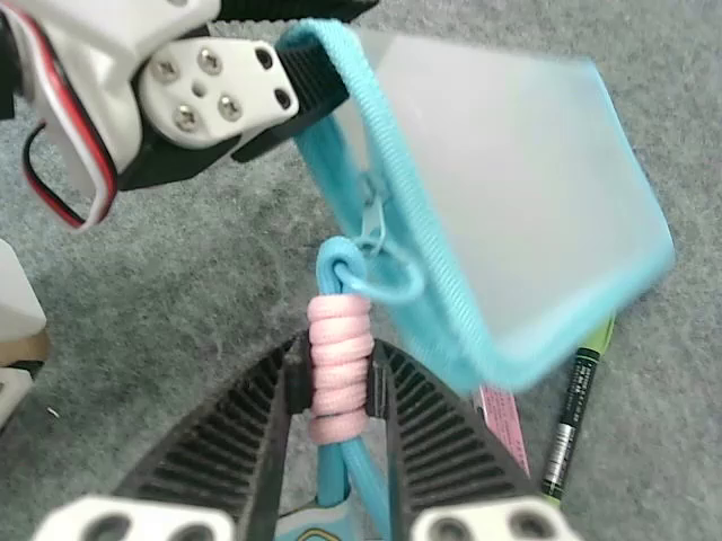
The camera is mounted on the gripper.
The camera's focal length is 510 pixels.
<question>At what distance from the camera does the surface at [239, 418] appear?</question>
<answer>0.098 m</answer>
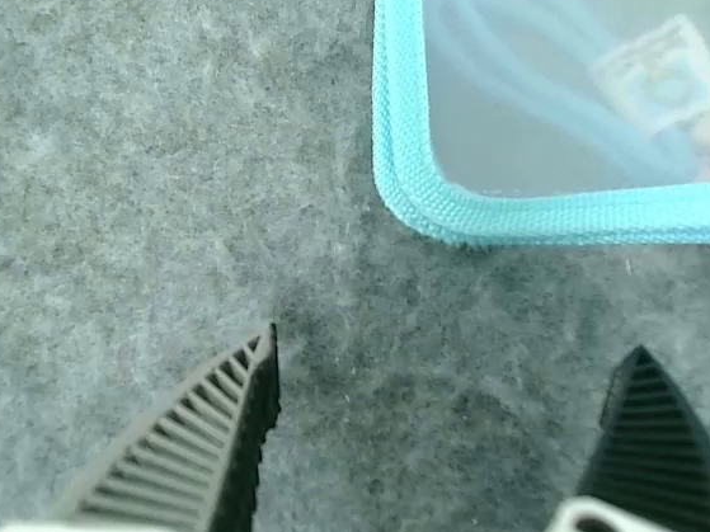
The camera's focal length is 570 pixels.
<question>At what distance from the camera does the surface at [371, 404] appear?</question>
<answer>0.147 m</answer>
